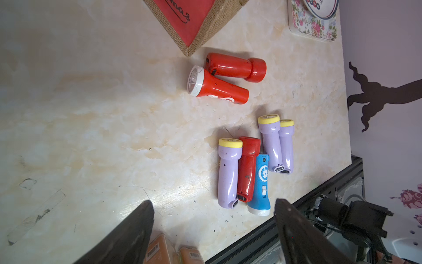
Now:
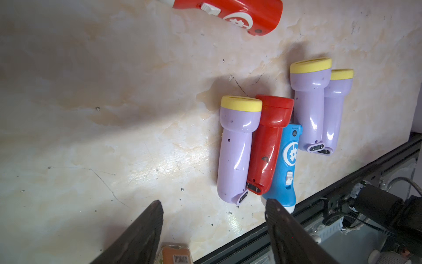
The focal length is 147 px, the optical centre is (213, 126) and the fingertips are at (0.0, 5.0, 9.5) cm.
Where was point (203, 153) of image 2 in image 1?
[208, 175]
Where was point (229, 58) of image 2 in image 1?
[222, 117]
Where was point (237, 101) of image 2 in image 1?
[227, 142]
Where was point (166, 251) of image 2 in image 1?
[183, 250]
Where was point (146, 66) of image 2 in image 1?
[177, 124]
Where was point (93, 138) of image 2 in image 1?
[145, 167]
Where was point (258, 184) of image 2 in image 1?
[244, 195]
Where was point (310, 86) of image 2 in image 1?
[269, 131]
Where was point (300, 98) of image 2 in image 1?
[265, 137]
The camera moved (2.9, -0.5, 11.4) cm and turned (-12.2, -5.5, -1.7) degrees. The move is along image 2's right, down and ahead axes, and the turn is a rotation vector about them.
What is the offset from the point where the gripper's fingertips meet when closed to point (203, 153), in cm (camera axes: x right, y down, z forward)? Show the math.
Match in image 1: (208, 175)
Lens distortion: small
With the camera's turn undone = (208, 175) rotated by (12.2, 5.5, 1.7) degrees = (221, 142)
Parallax in x = 221 - 203 = 18 px
Pixels from centre = 221 - 213 = 8 px
Depth = (focal length * move right - pixels from centre * move ahead) / parallax = (147 * 2.9 - 8 * 11.4) / 18 = (426.3 - 91.2) / 18 = 335.1 / 18 = 18.6 cm
Right of the camera ≈ -1.2 cm
Down from the camera ≈ 3.2 cm
Offset = (right, down, depth) - fingertips = (-1.2, 3.2, 18.6) - (0.0, 5.0, 9.5) = (-1.2, -1.8, 9.1) cm
Would closing now pinch that exact spot? no
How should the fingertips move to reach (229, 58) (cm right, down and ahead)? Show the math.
Match in image 1: (222, 117)
Lens distortion: small, but non-square pixels can throw off triangulation
Estimated depth ≈ 17.7 cm
Right of the camera ≈ 1.9 cm
Down from the camera ≈ -7.6 cm
Offset = (right, down, depth) - fingertips = (1.9, -7.6, 17.7) - (0.0, 5.0, 9.5) = (1.9, -12.6, 8.2) cm
Would closing now pinch that exact spot? no
